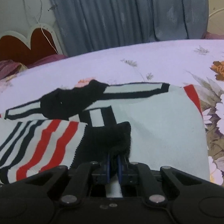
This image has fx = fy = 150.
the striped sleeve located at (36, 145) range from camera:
20.4 cm
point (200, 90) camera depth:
24.0 cm
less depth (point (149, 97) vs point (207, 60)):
point (149, 97)
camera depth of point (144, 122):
19.9 cm
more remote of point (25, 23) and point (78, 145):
point (25, 23)
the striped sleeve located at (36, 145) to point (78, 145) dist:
7.5 cm
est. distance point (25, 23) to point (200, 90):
189.8 cm
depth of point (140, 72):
32.5 cm
